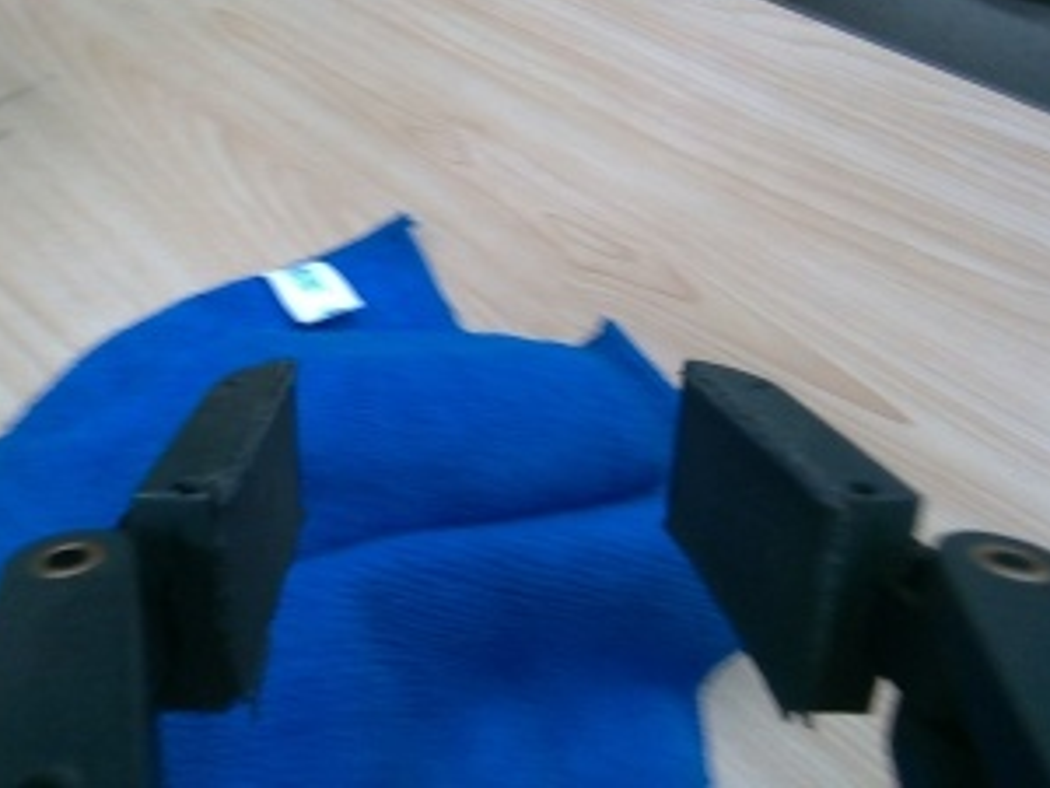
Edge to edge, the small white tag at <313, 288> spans 2 centimetres.
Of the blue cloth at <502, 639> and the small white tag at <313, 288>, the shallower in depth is the blue cloth.
